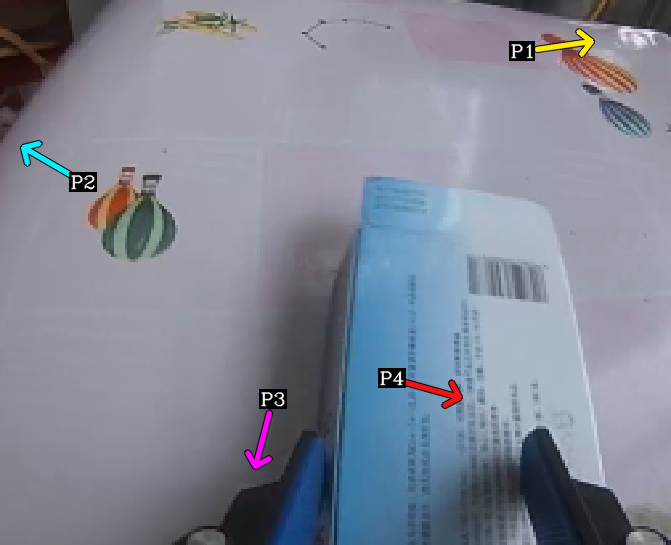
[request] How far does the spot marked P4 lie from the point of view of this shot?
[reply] About 12.2 cm from the camera.
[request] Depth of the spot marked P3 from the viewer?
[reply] I'd say 13.7 cm.
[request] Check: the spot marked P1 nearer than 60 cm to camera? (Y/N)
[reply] Y
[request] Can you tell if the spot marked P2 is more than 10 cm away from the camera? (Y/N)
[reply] Y
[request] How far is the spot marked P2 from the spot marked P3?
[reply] It's about 20.8 cm.
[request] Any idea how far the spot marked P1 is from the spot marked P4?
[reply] Roughly 39.8 cm in a straight line.
